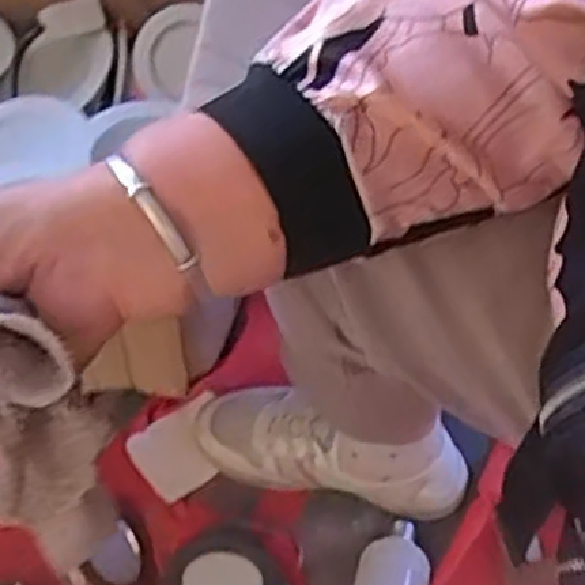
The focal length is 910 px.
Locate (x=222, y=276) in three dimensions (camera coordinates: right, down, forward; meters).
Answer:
(-0.027, -0.006, 0.351)

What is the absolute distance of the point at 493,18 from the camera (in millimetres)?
351

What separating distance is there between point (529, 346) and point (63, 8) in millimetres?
601

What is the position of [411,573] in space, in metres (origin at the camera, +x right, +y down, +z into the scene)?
(0.099, 0.233, 0.737)

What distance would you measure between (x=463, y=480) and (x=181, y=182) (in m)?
0.521

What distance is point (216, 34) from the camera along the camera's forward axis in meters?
0.612

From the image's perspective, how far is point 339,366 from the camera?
0.536 m

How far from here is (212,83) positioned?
597 mm

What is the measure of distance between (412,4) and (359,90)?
0.143 feet

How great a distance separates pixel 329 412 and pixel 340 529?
242 mm

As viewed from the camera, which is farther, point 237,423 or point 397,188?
point 237,423

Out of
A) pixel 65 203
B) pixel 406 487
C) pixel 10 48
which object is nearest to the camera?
pixel 65 203

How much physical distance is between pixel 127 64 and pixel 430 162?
566 mm

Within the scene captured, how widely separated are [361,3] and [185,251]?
0.117 meters

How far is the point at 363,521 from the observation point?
0.805 meters

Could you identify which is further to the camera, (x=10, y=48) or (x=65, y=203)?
(x=10, y=48)

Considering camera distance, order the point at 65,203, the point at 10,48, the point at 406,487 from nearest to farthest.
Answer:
1. the point at 65,203
2. the point at 406,487
3. the point at 10,48

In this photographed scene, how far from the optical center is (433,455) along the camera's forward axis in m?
0.731

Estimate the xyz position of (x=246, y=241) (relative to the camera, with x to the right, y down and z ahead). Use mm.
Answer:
(-17, -19, 346)

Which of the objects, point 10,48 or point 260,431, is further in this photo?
point 10,48

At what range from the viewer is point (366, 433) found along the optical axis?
0.645 meters

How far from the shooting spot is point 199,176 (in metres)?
0.339

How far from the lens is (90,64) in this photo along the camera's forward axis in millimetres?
891
